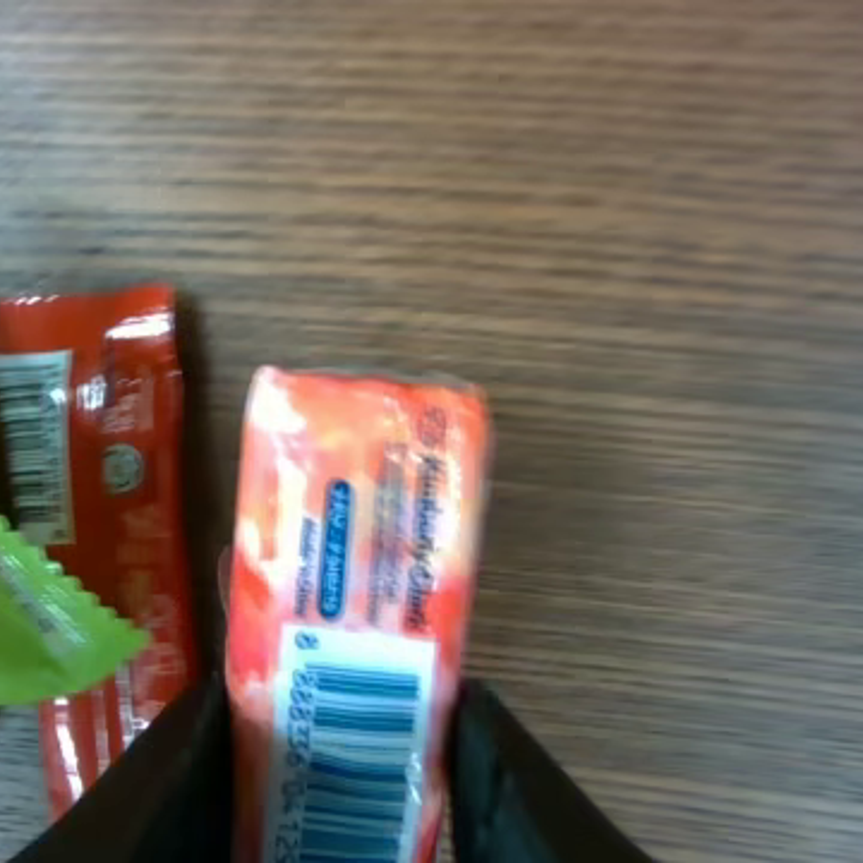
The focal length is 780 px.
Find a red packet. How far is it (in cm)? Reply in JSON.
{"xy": [363, 444], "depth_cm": 8.0}
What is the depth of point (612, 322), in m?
0.126
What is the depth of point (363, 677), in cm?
8.2
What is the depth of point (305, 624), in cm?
8.2
